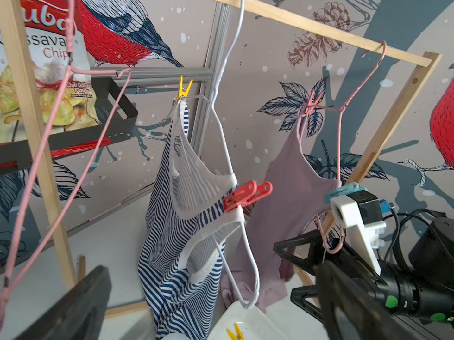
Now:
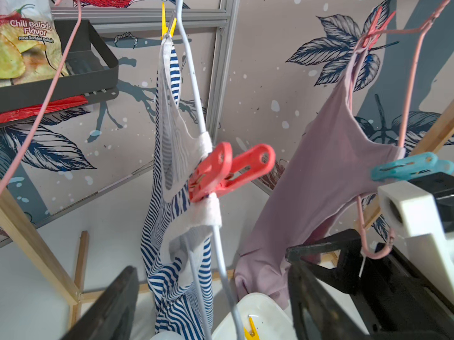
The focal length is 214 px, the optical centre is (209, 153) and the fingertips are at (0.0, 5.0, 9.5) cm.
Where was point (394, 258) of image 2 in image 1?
[343, 247]
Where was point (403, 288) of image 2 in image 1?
[346, 261]
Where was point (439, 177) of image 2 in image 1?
[360, 192]
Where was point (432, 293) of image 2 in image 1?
[361, 262]
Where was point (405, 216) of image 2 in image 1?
[344, 214]
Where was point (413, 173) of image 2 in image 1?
[347, 193]
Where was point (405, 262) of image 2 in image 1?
[348, 248]
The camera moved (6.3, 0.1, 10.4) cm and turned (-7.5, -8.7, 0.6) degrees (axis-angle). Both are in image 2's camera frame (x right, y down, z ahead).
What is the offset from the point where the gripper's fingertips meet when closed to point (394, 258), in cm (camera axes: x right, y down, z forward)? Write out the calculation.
Match in image 1: (343, 247)
Lens distortion: small
Without the rotation = (343, 247) rotated by (7.5, 8.7, -0.6) degrees = (386, 222)
Parallax in y = 222 - 258 = -36 px
Pixels from centre = 222 - 153 = 69 px
Depth = (focal length × move down - pixels from centre × move ahead) / parallax = (214 × 0.1 - 69 × 10.4) / (-36) = (21.4 - 717.6) / (-36) = -696.2 / (-36) = 19.3 cm
Right of the camera ≈ 16.8 cm
Down from the camera ≈ 9.0 cm
Offset = (right, down, depth) - fingertips = (16.8, 9.0, 19.3) - (0.0, 5.0, 9.5) = (16.8, 4.0, 9.8) cm
Between the fingers? no
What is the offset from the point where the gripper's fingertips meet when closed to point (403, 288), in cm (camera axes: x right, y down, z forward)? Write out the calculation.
Match in image 1: (346, 261)
Lens distortion: small
Without the rotation = (346, 261) rotated by (7.5, 8.7, -0.6) degrees = (388, 236)
Parallax in y = 236 - 288 = -52 px
Pixels from centre = 236 - 153 = 83 px
Depth = (focal length × move down - pixels from centre × move ahead) / parallax = (214 × 0.1 - 83 × 10.4) / (-52) = (21.4 - 863.2) / (-52) = -841.8 / (-52) = 16.2 cm
Right of the camera ≈ 14.7 cm
Down from the camera ≈ 9.6 cm
Offset = (right, down, depth) - fingertips = (14.7, 9.6, 16.2) - (0.0, 5.0, 9.5) = (14.7, 4.6, 6.7) cm
Between the fingers? no
